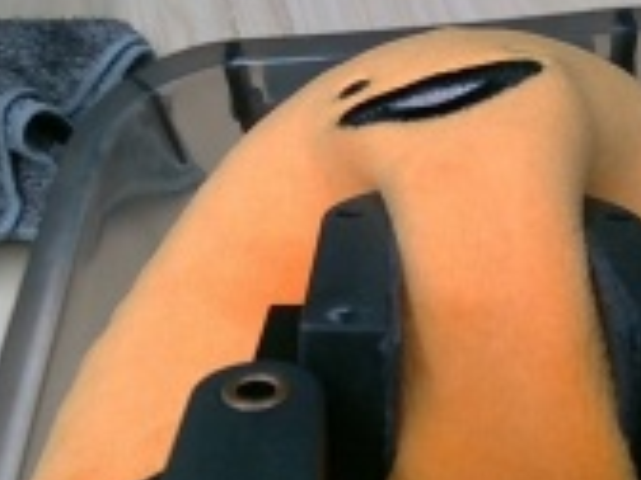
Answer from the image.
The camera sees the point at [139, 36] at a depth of 14.9 inches.
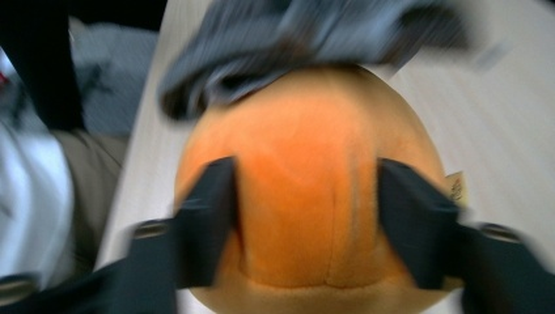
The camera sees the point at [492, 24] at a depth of 16.1 inches.
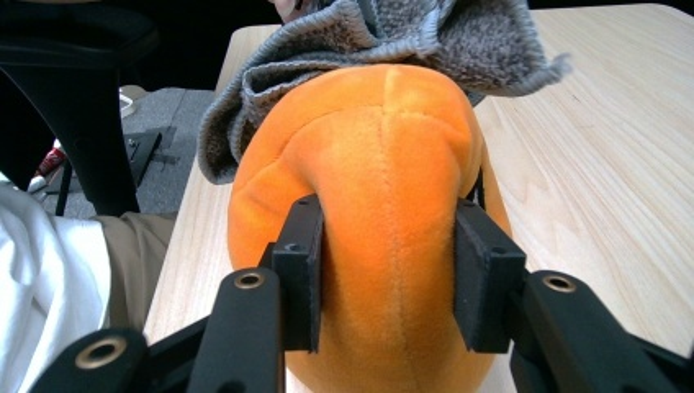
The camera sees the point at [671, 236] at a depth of 8.7 inches.
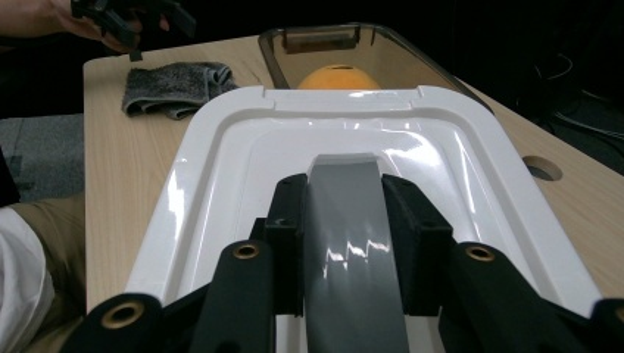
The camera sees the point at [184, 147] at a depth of 6.1 inches.
